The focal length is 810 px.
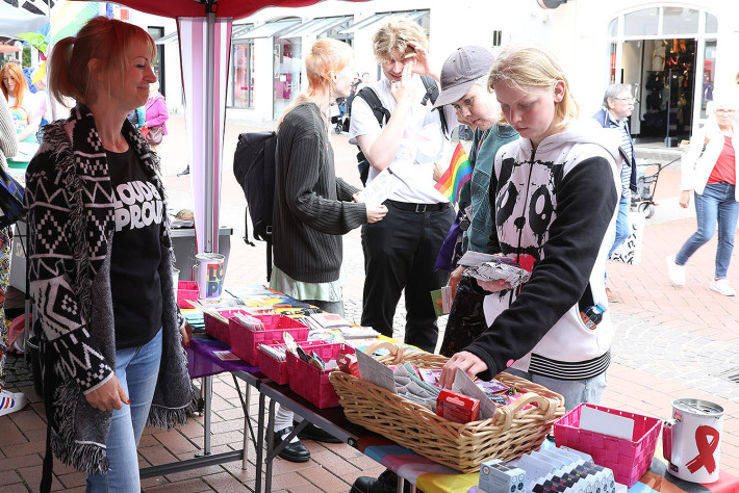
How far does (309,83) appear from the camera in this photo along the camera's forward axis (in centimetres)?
379

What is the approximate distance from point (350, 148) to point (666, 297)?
13854 mm

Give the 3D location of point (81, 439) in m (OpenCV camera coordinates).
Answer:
(-0.79, 0.53, 2.22)

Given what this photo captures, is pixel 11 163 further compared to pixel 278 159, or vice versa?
pixel 11 163

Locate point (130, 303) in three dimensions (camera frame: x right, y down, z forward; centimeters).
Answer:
(-70, 17, 237)

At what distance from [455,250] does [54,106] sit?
12.0ft

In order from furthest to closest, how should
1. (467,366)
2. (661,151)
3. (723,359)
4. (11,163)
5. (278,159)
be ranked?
(661,151)
(11,163)
(723,359)
(278,159)
(467,366)

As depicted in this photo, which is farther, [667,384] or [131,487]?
[667,384]

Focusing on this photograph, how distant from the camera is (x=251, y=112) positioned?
29225 mm

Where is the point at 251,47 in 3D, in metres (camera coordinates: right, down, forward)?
(-4.35, -7.35, 29.86)

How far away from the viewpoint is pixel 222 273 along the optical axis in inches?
144

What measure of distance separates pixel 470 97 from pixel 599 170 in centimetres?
113

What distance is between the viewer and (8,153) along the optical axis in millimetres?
4566

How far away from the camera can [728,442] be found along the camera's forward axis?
436cm

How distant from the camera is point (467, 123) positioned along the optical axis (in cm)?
337

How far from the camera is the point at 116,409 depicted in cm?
224

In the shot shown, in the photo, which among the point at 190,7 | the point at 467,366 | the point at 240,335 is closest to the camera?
the point at 467,366

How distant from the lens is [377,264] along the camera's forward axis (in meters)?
4.00

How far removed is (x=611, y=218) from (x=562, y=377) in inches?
19.0

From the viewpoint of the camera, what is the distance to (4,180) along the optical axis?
4.02 m

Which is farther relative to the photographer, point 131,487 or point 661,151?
point 661,151

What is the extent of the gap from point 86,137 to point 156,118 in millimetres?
10864

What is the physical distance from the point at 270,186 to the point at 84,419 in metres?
1.91
